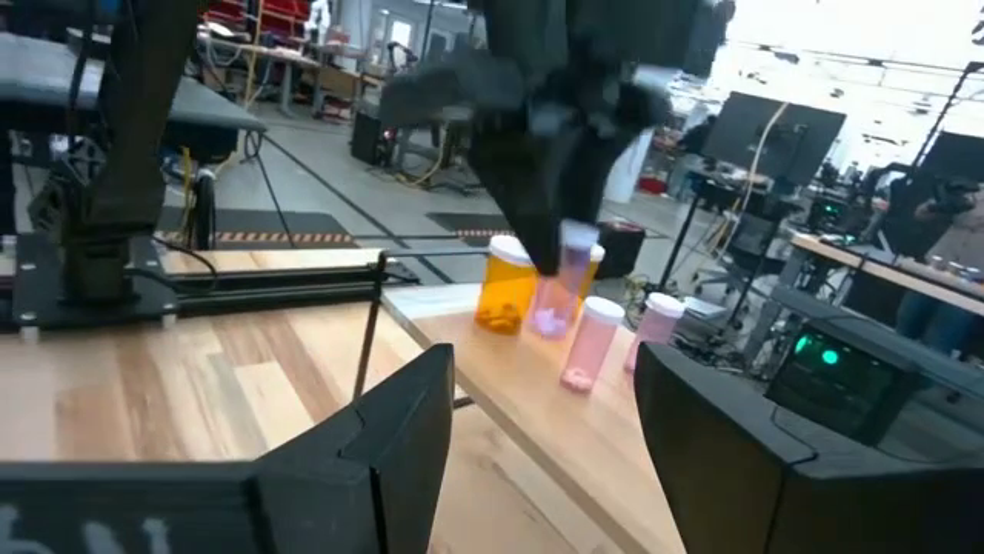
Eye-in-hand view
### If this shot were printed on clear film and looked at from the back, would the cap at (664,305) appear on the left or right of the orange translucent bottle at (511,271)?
left

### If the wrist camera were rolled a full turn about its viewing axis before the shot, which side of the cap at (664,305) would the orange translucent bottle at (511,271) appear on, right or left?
left

